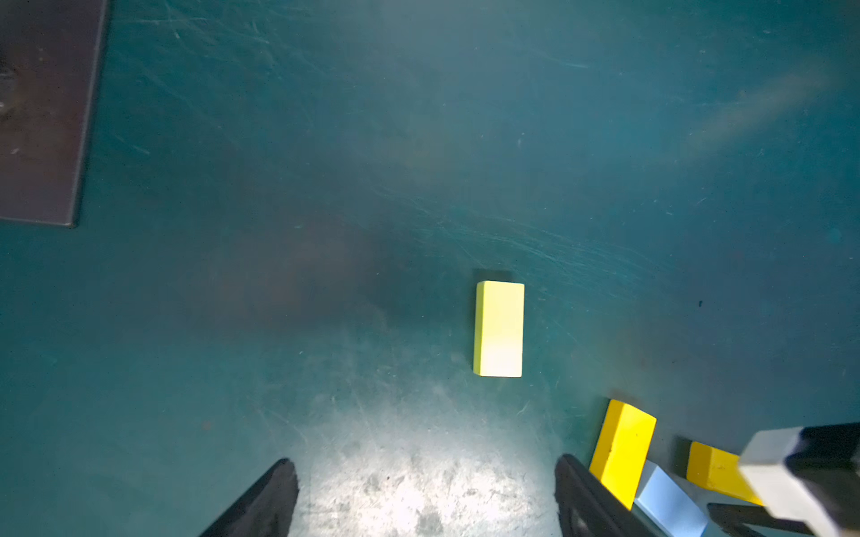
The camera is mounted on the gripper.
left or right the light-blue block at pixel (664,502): right
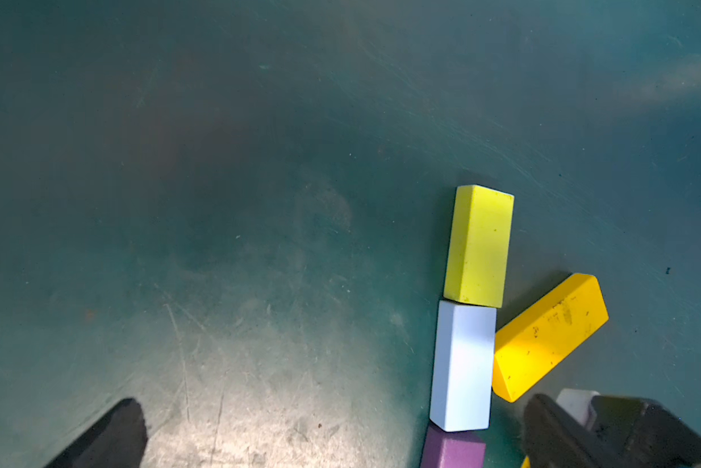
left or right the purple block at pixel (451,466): right
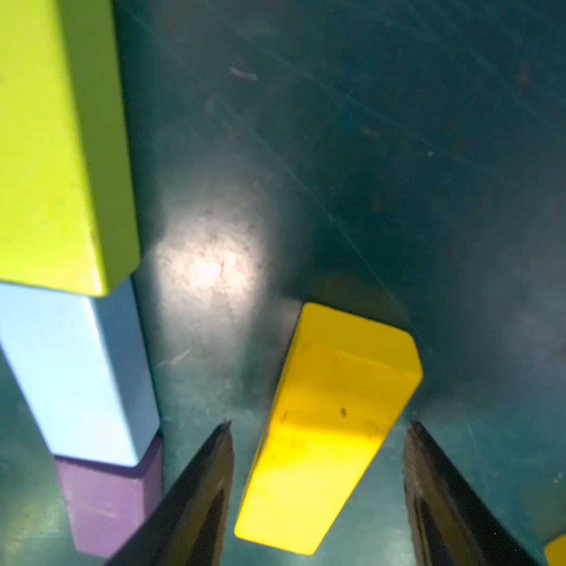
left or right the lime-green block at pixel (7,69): left
